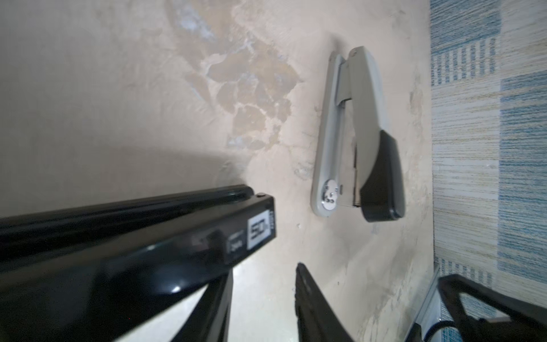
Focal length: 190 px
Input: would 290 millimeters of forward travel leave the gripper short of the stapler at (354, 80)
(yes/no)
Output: No.
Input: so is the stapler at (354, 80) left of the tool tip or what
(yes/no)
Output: No.
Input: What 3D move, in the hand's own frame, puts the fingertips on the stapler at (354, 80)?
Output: Right: 87 millimeters, up: 74 millimeters, forward: 128 millimeters.
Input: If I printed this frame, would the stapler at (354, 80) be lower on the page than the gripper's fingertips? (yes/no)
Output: No.
